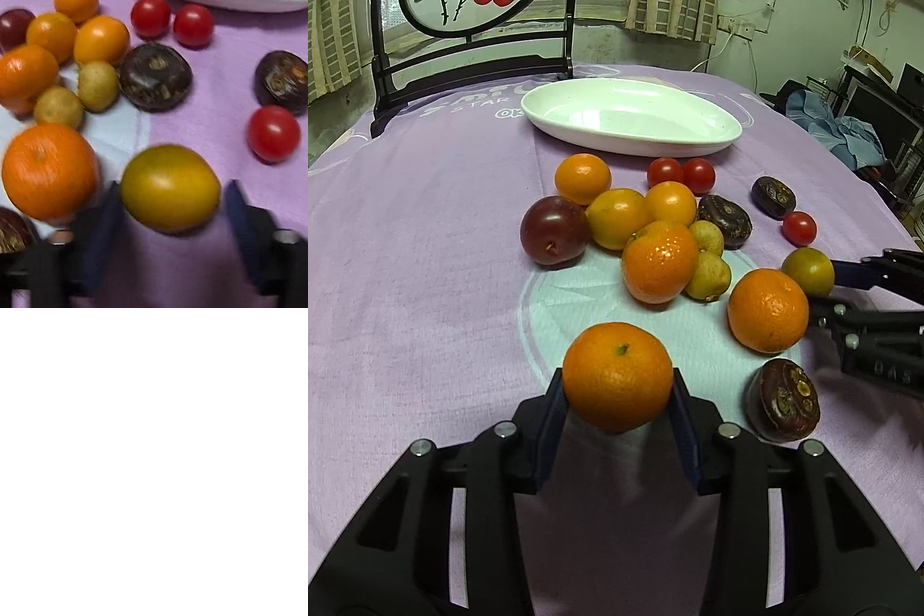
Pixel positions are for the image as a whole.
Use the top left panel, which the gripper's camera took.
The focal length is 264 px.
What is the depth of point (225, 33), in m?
0.197
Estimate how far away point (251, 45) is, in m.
0.192
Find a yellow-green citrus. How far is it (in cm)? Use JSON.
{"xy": [170, 188], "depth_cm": 9.7}
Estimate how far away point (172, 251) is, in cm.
10.9
